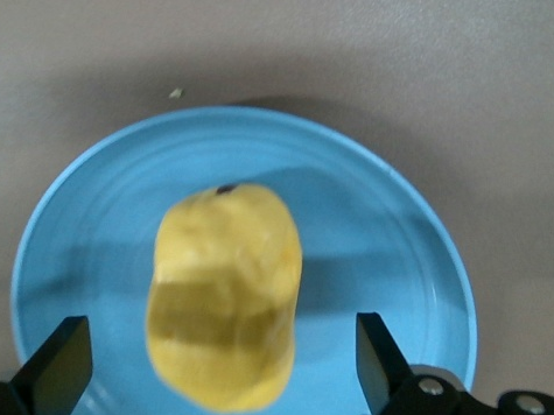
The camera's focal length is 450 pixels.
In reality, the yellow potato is 5.5 cm wide.
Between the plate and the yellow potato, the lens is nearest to the yellow potato.
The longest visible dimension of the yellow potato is 8.5 cm.
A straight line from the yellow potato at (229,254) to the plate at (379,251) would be 7.0 cm long.
